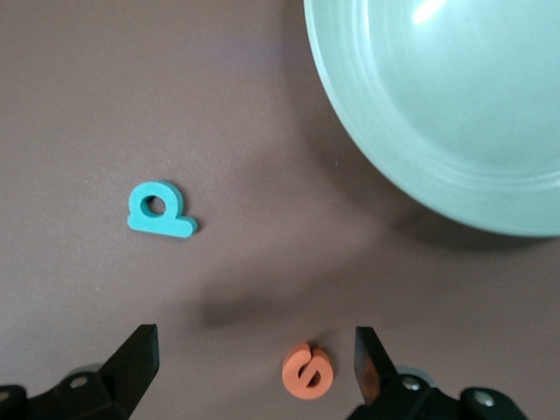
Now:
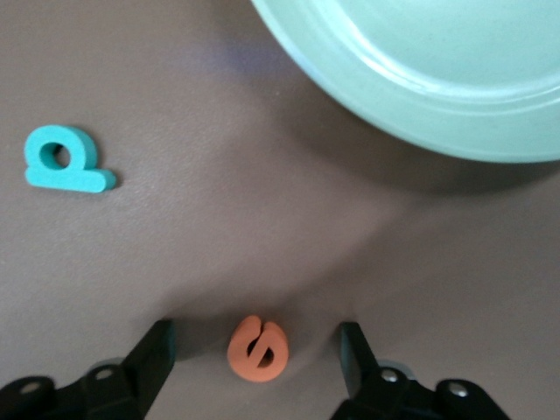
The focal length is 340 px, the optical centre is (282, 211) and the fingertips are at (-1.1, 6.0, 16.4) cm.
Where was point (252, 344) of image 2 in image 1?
[303, 367]
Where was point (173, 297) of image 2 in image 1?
[236, 326]
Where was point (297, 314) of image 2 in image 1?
[340, 343]
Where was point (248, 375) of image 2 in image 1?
[299, 394]
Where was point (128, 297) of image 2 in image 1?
[200, 323]
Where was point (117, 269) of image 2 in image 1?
[195, 299]
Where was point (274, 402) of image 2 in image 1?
[318, 417]
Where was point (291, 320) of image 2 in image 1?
[335, 348]
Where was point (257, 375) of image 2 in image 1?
[307, 394]
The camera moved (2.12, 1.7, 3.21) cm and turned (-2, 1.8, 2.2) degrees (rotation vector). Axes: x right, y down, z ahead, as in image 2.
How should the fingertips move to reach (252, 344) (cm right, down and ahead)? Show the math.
Same point in image 1: (303, 367)
Lens distortion: small
With the camera's turn undone = (303, 367) rotated by (2, -1.8, -2.2) degrees = (298, 352)
Shift in x = 298 − 252 = 46 px
Pixels from centre = 298 − 282 = 16 px
Depth = (focal length × move right − pixels from centre × move ahead) / shift = (340 × 2.12 − 16 × 3.21) / 46 = (720.8 − 51.36) / 46 = 669.44 / 46 = 14.6 cm
Right of the camera = (x − centre x) × depth / focal length = (252 − 282) × 14.6 / 340 = -1.3 cm
Down from the camera = (y − centre y) × depth / focal length = (344 − 211) × 14.6 / 340 = 5.7 cm
From the fingertips = (right, down, depth) − fingertips = (-1.3, 5.7, 14.6) − (-1.1, 6.0, 16.4) = (-0.2, -0.3, -1.8) cm
Would closing now pinch that exact spot? yes
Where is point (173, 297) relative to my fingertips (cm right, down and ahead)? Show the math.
Same point in image 1: (236, 326)
Lens distortion: small
With the camera's turn undone = (236, 326) rotated by (2, -1.8, -2.2) degrees = (230, 315)
Shift in x = 230 − 173 = 57 px
Pixels from centre = 230 − 282 = -52 px
Depth = (focal length × move right − pixels from centre × move ahead) / shift = (340 × 2.12 − (-52) × 3.21) / 57 = (720.8 − (-166.92)) / 57 = 887.72 / 57 = 15.6 cm
Right of the camera = (x − centre x) × depth / focal length = (173 − 282) × 15.6 / 340 = -5.0 cm
Down from the camera = (y − centre y) × depth / focal length = (297 − 211) × 15.6 / 340 = 3.9 cm
From the fingertips = (right, down, depth) − fingertips = (-5.0, 3.9, 15.6) − (-1.1, 6.0, 16.4) = (-3.9, -2.1, -0.8) cm
Would closing now pinch that exact spot? no
